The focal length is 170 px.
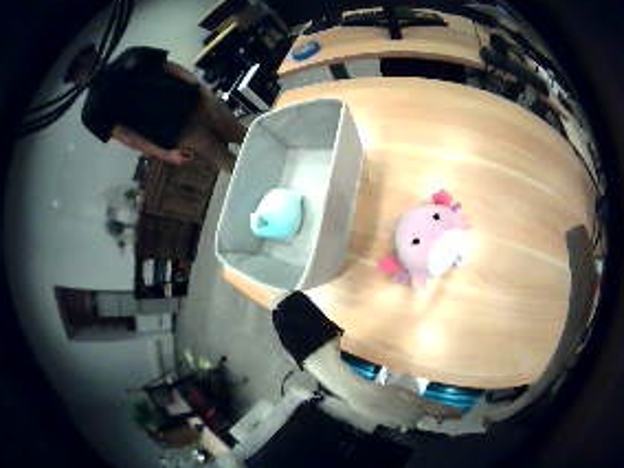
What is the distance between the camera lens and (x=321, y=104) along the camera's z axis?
260 mm

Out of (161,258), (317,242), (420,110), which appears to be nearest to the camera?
(317,242)

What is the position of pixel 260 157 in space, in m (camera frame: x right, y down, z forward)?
(-0.125, -0.189, 0.371)

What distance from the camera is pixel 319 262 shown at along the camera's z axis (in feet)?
0.81

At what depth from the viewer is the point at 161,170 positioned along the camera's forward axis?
1.31 meters

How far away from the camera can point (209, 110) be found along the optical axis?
2.128 ft

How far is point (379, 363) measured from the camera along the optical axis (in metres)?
0.29

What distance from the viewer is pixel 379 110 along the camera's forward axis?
1.167 ft

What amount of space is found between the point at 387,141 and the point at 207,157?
3.191 feet

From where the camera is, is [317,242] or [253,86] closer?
[317,242]

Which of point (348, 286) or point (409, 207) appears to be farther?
point (348, 286)

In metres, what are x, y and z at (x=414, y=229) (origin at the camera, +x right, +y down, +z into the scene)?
(0.157, -0.005, 0.234)

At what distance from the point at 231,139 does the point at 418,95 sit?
1021 mm

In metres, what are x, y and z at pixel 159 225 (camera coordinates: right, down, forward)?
(-1.792, -0.083, 1.483)

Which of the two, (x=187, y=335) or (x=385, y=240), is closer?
(x=385, y=240)

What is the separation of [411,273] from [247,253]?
357 mm

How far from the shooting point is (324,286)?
372 millimetres

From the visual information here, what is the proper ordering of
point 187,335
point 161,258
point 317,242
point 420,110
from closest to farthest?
1. point 317,242
2. point 420,110
3. point 161,258
4. point 187,335

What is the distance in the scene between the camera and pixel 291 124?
1.093ft

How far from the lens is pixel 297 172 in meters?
0.43

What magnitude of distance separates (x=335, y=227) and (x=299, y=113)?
249 millimetres

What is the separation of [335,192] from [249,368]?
198.5cm

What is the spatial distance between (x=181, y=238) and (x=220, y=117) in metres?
1.74
